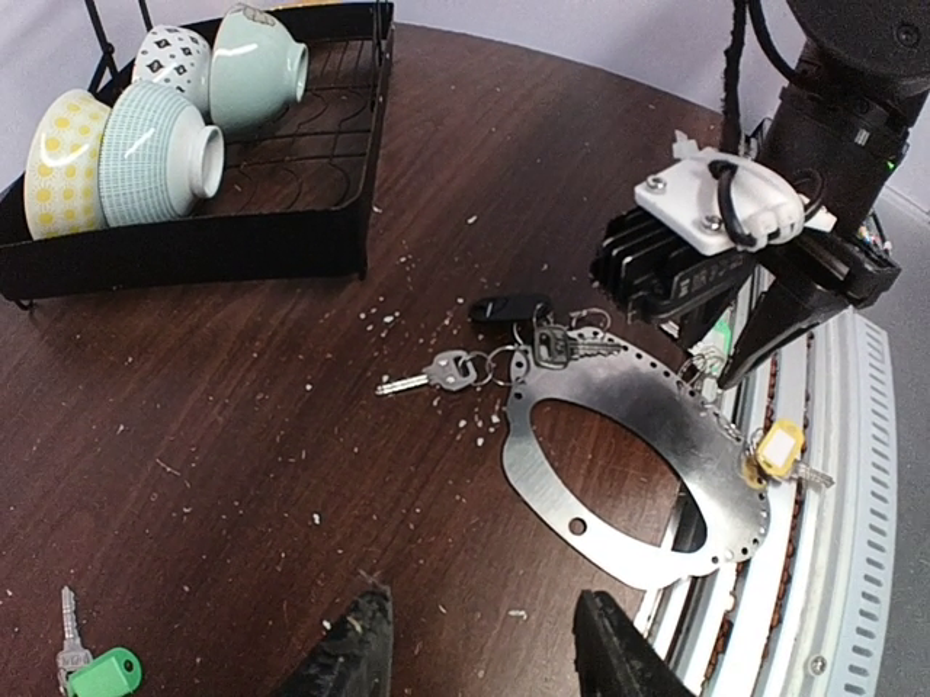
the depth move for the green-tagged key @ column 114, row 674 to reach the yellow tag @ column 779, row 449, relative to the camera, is farther
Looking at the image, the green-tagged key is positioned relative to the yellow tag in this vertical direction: down.
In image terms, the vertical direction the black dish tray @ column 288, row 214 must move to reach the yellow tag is down.
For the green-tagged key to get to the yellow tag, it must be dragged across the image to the right.
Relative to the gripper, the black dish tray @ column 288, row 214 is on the left.
